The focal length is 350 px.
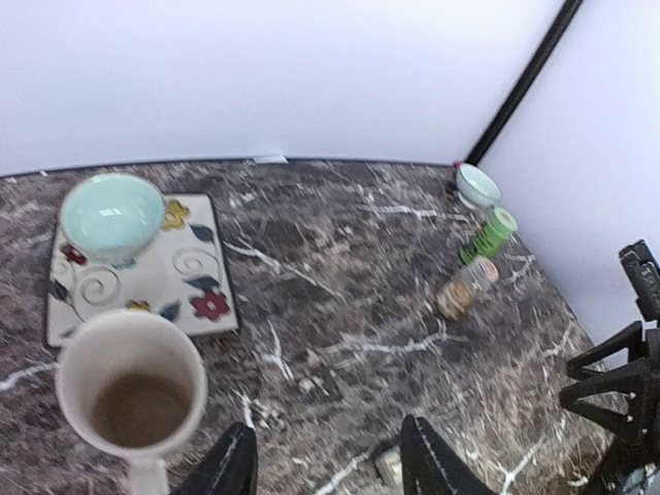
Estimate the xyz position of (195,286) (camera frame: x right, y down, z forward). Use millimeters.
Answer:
(-139, 41, 374)

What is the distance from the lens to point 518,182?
0.789m

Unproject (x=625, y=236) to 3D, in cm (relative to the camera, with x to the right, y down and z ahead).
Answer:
(64.6, -2.6, 55.8)

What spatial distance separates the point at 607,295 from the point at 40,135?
1100 mm

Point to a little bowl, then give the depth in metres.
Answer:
(476, 186), 0.679 metres

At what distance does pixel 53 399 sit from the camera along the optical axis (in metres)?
0.245

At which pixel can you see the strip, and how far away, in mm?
(388, 466), 297 mm

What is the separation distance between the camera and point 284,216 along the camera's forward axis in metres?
0.510

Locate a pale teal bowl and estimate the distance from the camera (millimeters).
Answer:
(111, 215), 355 millimeters

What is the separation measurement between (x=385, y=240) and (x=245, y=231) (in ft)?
0.713

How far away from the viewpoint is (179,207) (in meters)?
0.436

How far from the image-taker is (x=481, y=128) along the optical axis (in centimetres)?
81.0

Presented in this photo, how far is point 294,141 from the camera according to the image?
62.0 cm

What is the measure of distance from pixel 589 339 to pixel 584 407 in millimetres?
522

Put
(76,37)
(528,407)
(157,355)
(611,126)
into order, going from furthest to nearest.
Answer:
1. (611,126)
2. (528,407)
3. (76,37)
4. (157,355)

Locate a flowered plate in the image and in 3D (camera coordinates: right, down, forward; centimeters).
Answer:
(145, 277), at (-19.4, 3.2, 36.0)

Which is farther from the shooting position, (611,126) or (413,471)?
(611,126)

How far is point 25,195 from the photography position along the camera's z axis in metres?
0.369

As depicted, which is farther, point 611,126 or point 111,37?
point 611,126

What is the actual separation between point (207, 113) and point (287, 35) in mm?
171

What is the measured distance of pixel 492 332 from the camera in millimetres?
495

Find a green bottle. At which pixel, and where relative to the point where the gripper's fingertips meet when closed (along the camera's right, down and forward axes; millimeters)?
(490,232), offset (272, -81, 438)
